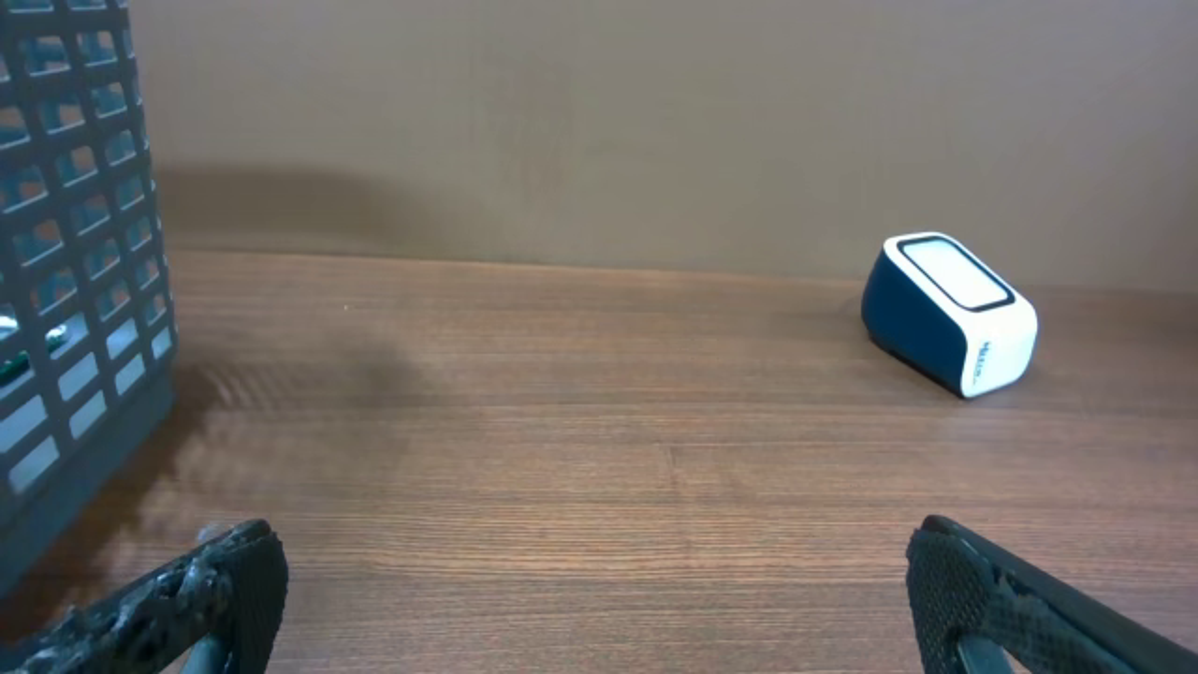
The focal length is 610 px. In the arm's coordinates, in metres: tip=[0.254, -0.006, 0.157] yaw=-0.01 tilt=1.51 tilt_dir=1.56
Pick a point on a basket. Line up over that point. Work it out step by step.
Basket: at (88, 337)
Spot straight below the gripper: below the picture
Offset right in the picture ~ -0.240 m
Offset up in the picture ~ 0.184 m
Picture right, in the arm's axes = (cos(yaw), sin(yaw)) = (cos(-0.01), sin(-0.01)) = (1.000, -0.010)
Picture up, in the arm's axes = (-sin(yaw), cos(yaw)) = (0.010, 1.000)
Move = offset right * picture right + offset up * picture up = -0.240 * (1.000, -0.010) + 0.184 * (0.010, 1.000) = (-0.238, 0.186) m
New position = tip + move = (0.254, -0.006) + (-0.238, 0.186) = (0.016, 0.180) m
Length of the move = sqrt((-0.238)**2 + 0.186**2) = 0.302 m
Lined up before the move (within 0.02 m)? 0.302 >= 0.02, so no
